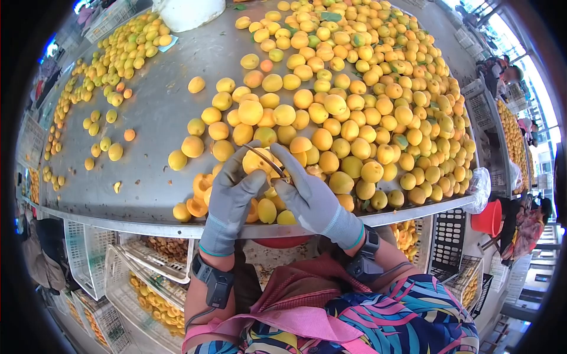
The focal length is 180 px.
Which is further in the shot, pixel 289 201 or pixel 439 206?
pixel 439 206

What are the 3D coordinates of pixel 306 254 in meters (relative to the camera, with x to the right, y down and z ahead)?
(0.066, 0.314, 0.761)

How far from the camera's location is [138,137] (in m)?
0.35

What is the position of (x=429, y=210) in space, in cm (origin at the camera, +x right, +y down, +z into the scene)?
(36.8, 7.2, 37.9)

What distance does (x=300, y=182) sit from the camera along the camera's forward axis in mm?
242

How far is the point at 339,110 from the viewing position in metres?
0.35

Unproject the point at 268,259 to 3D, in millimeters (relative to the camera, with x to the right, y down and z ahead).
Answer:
(-103, 333, 746)

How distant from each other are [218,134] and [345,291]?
432 mm

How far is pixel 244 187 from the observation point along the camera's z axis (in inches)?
9.39

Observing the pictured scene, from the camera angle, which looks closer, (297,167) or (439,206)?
(297,167)

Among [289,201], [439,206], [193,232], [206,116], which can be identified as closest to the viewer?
[289,201]

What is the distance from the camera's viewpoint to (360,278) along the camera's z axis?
0.760 ft

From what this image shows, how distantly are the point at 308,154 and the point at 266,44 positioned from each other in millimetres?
340

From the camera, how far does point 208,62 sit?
1.282ft

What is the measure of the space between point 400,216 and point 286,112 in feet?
1.11

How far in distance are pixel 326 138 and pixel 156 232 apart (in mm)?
417

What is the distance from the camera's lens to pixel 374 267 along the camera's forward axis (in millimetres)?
237

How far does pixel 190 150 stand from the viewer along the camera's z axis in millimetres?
334

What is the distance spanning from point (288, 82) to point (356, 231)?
1.148 ft

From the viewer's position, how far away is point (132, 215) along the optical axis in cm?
33.5

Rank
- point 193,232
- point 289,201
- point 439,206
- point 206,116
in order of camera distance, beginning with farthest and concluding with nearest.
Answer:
point 439,206, point 206,116, point 193,232, point 289,201

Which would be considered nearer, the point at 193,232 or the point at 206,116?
the point at 193,232

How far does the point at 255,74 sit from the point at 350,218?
14.54 inches
